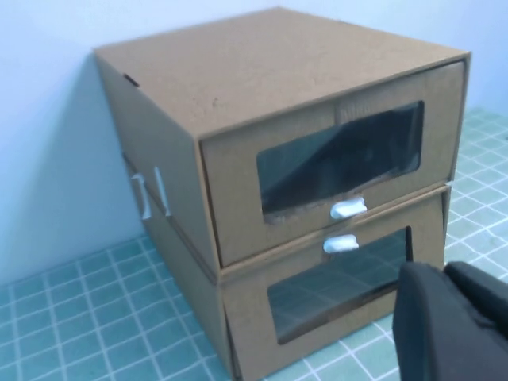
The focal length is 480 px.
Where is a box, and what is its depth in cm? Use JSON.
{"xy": [239, 111], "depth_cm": 39.4}
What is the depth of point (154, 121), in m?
0.460
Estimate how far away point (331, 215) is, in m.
0.469
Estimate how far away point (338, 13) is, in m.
0.778
